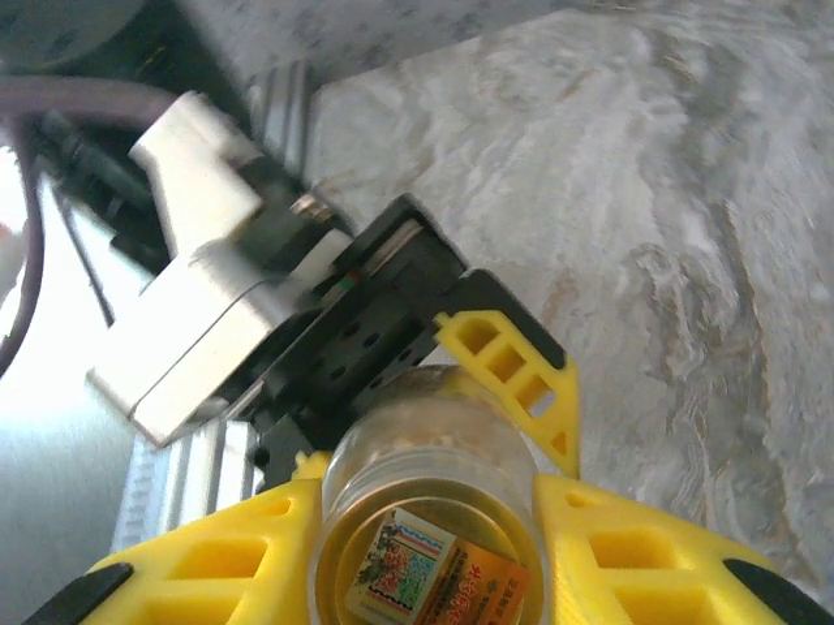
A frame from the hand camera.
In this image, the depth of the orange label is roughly eight centimetres.
